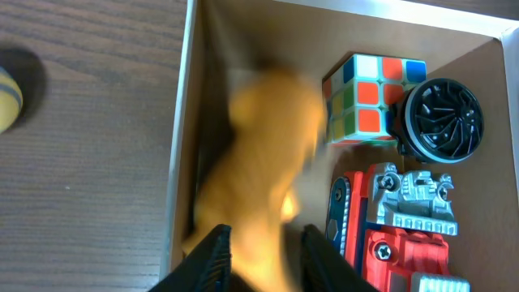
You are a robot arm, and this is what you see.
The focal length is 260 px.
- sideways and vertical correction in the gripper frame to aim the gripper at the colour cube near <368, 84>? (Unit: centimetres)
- right by 7.2 centimetres, up by 3.2 centimetres
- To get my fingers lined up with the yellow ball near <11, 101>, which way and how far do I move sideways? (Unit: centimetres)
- left by 15.6 centimetres
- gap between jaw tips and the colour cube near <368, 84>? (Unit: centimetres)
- 13.3 centimetres
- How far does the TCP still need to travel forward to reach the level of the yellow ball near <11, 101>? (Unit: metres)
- 0.088 metres
